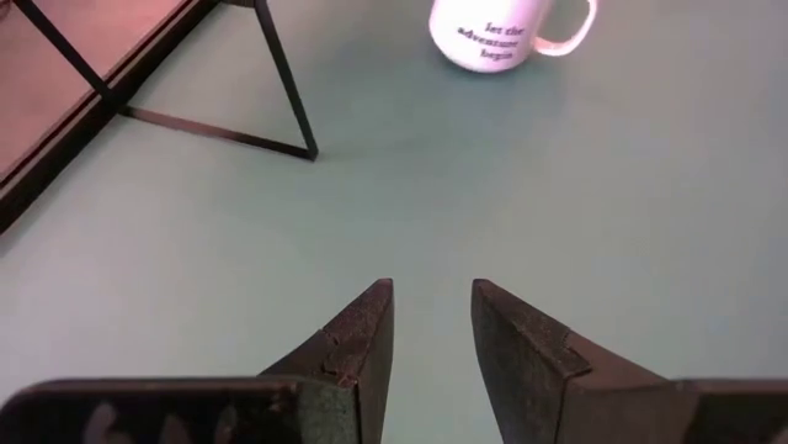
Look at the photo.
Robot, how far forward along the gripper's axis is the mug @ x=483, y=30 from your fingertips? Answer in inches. 10.4 inches
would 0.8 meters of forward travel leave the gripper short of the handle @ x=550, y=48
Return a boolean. false
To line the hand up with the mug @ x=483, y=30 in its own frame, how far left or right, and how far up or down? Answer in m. 0.059 meters right / 0.095 meters up
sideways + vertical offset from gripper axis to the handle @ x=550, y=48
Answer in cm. 13.1 centimeters right / 8.5 centimeters up
